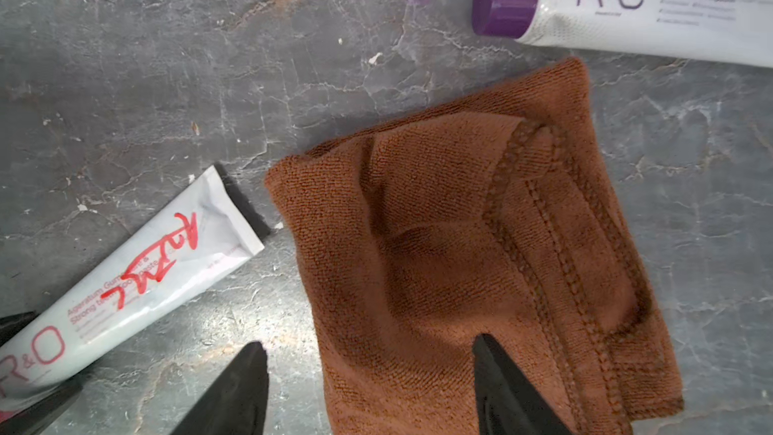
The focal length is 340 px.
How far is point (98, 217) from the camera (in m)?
0.186
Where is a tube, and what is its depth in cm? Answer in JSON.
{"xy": [747, 11], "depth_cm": 14.8}
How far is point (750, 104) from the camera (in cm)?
16.4
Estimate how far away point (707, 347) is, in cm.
16.6
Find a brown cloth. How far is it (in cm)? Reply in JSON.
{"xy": [453, 216], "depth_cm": 12.6}
